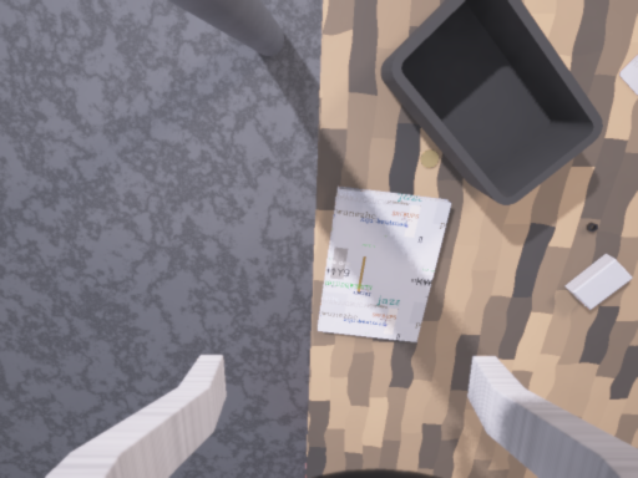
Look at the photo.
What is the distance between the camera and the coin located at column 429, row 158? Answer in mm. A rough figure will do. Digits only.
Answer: 414
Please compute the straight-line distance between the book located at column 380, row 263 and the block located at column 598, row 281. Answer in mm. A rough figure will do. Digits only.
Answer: 247
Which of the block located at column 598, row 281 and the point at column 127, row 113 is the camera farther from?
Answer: point at column 127, row 113
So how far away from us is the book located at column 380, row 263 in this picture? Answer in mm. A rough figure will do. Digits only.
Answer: 446
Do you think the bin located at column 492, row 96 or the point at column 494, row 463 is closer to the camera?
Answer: bin located at column 492, row 96
